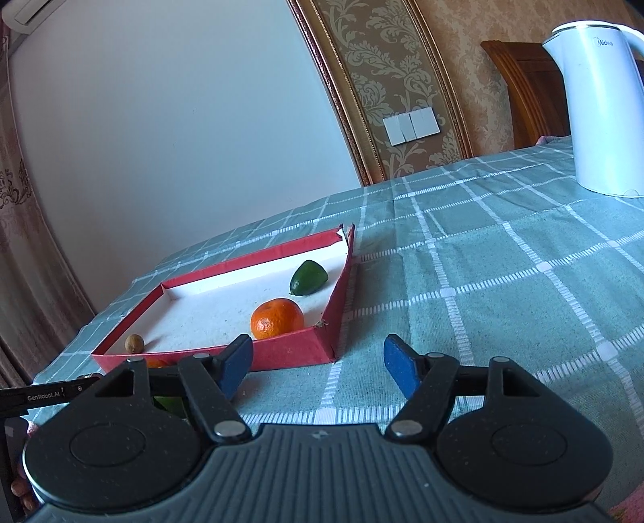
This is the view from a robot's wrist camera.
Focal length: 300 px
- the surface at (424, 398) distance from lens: 67 mm
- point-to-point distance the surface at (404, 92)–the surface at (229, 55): 564 mm
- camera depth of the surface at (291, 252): 382 mm
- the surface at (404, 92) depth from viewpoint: 785 mm
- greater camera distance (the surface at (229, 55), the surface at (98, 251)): the surface at (98, 251)
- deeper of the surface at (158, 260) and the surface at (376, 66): the surface at (158, 260)
